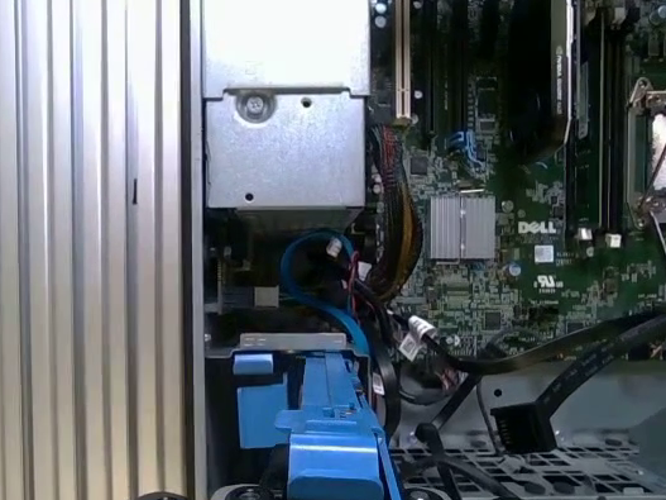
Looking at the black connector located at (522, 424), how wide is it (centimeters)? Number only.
1.5
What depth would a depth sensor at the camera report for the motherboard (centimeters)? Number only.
34.0
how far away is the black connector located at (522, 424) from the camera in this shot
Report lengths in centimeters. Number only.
14.5
